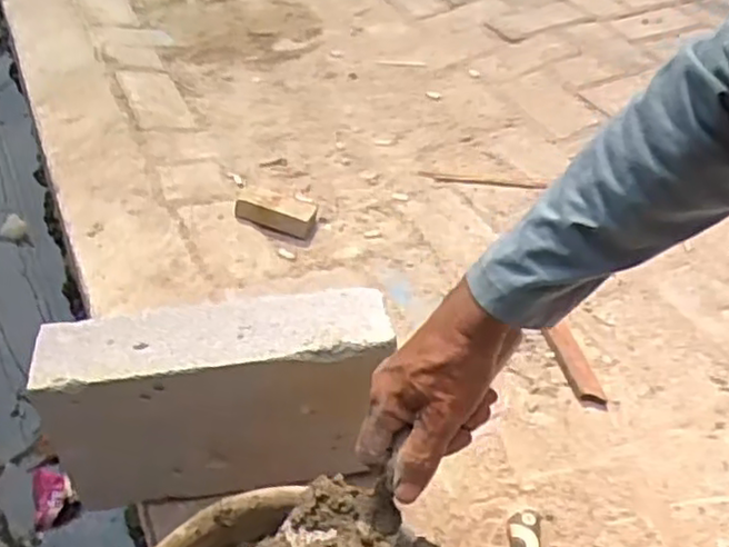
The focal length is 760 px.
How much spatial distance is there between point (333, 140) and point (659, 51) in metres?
0.724

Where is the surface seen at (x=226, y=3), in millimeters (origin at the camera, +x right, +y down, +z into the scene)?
(-365, -711, 1995)

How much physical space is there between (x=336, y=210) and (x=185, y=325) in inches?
22.96

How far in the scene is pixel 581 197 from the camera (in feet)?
1.473

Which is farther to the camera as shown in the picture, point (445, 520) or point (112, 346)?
point (445, 520)

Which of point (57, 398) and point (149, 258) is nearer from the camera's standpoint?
point (57, 398)

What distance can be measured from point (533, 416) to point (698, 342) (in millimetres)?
253

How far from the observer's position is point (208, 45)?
1.753 m

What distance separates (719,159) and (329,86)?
4.167 ft

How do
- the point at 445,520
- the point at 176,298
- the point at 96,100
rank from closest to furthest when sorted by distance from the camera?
the point at 445,520, the point at 176,298, the point at 96,100

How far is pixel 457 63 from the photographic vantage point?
162.4 centimetres

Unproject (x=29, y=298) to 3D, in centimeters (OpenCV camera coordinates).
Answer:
(-102.3, 7.6, 230.9)

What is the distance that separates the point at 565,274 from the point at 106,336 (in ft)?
1.349

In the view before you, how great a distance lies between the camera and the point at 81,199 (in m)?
1.199

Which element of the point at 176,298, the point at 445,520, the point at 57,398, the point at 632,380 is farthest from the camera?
the point at 176,298

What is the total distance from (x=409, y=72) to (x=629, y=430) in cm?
95.8

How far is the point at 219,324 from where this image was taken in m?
0.678

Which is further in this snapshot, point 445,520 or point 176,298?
point 176,298

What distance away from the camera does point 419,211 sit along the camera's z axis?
1213mm

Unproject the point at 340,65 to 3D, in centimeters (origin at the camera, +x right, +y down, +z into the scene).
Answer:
(-5.4, -46.9, 170.2)

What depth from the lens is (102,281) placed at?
1046 mm

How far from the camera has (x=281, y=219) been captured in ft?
3.830

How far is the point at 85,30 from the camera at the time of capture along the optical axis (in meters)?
1.755
